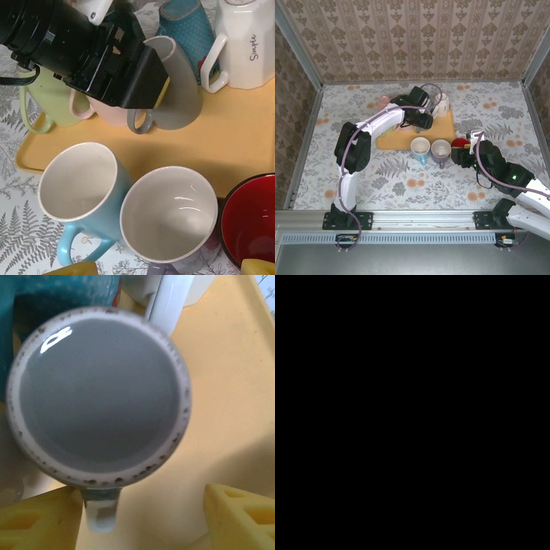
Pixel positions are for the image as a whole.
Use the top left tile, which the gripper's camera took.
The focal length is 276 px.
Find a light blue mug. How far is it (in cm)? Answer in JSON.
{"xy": [76, 184], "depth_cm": 29.7}
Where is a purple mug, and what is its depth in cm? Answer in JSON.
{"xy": [168, 211], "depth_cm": 29.6}
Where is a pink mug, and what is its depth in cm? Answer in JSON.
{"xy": [105, 112], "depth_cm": 39.6}
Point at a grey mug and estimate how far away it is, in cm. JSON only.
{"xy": [178, 91], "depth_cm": 33.4}
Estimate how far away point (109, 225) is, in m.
0.264
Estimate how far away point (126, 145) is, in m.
0.393
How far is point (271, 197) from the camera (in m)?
0.246
